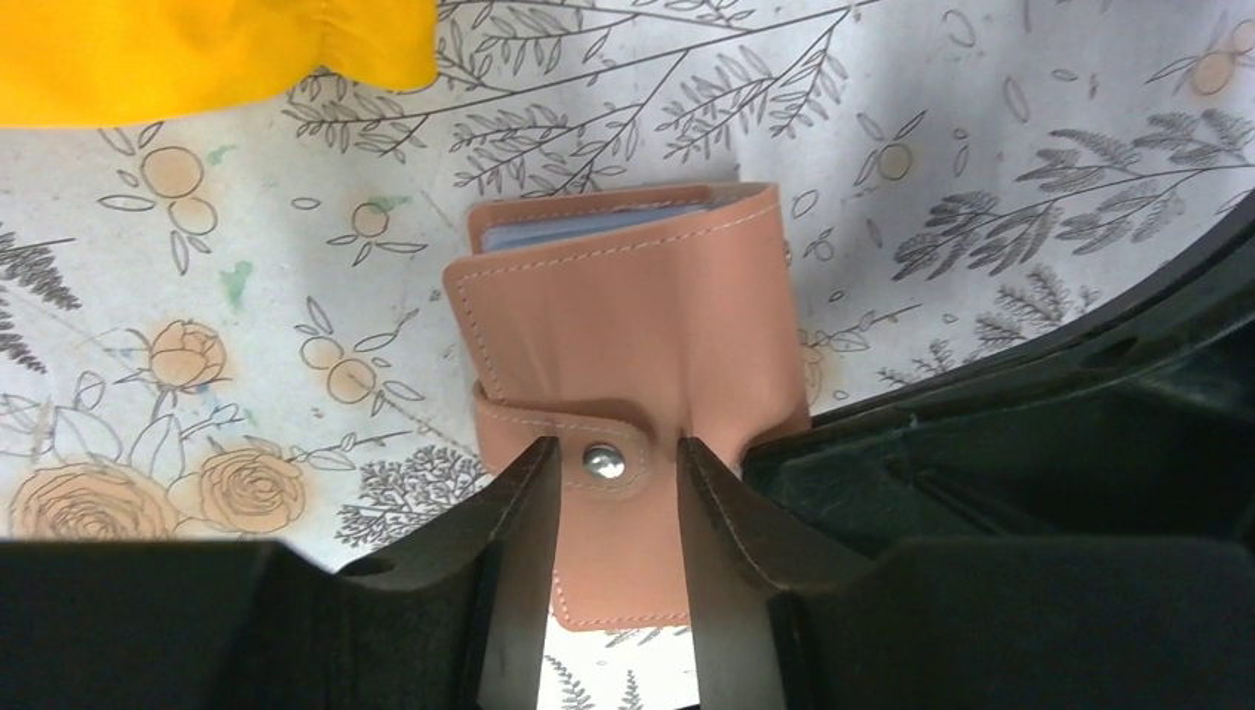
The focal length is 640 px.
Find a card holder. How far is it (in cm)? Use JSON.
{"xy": [629, 321], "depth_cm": 13.6}
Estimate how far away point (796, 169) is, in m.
0.161
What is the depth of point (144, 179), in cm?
14.1
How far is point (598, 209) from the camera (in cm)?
15.4
